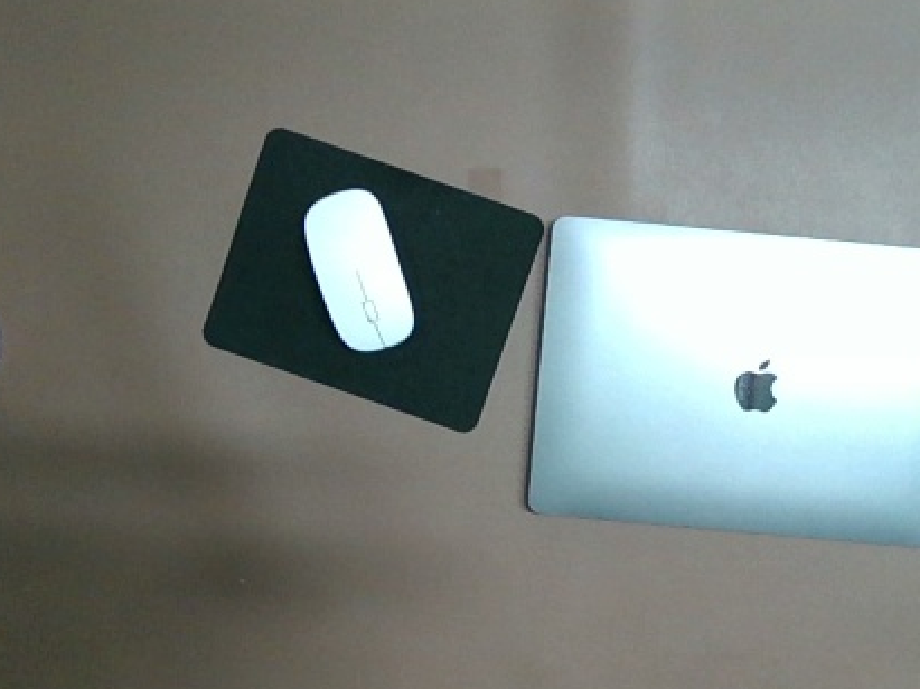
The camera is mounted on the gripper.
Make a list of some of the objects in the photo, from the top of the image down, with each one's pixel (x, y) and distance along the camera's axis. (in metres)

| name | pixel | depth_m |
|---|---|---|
| black mouse pad | [468, 258] | 0.612 |
| white computer mouse | [354, 260] | 0.595 |

